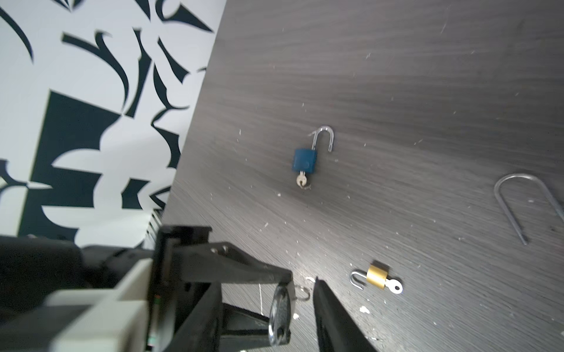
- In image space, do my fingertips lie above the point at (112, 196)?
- No.
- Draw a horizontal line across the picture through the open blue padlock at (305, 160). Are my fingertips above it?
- No.
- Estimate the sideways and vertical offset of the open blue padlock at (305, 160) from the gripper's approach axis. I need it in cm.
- 6 centimeters right, then 3 centimeters down.
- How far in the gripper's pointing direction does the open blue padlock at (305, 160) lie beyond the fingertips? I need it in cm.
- Around 23 centimeters.
